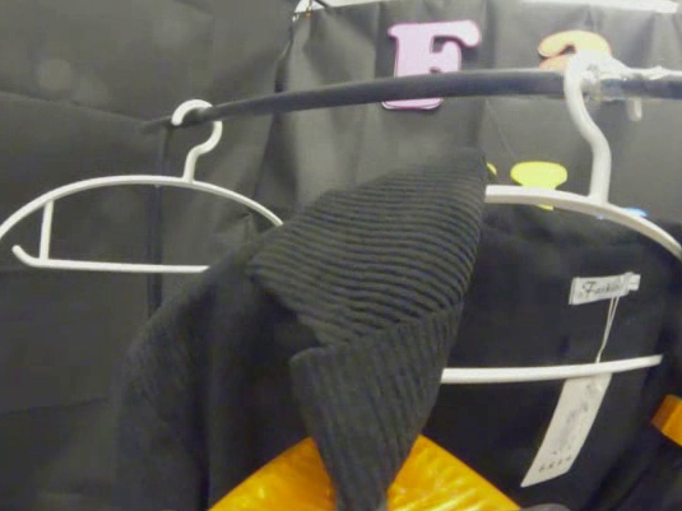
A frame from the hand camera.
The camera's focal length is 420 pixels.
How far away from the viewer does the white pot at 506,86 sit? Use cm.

No white pot in view, so I can't say.

Depth of the spot at 346,298 from the viewer? Use cm.

Estimated at 11.8 centimeters.

Locate a dark rail with one point.

431,87

The spot at 92,32 is how far from the camera? Use cm.

The depth is 67.2 centimeters.

From this vantage point, how far off is the black sweater at 356,289? Use cm.

Looks like 11.9 centimeters.

